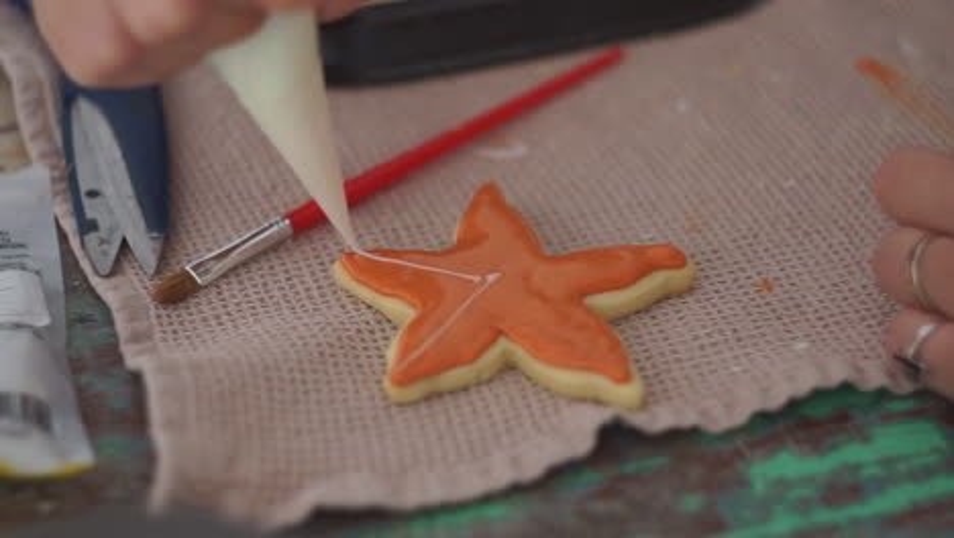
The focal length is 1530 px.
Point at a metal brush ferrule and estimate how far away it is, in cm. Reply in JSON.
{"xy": [241, 251], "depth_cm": 44.6}
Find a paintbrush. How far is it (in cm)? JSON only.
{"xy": [369, 182], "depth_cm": 47.7}
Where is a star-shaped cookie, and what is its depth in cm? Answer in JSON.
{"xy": [510, 306], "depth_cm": 41.1}
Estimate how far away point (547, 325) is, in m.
0.407
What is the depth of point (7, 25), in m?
0.537
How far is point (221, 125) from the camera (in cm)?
51.0
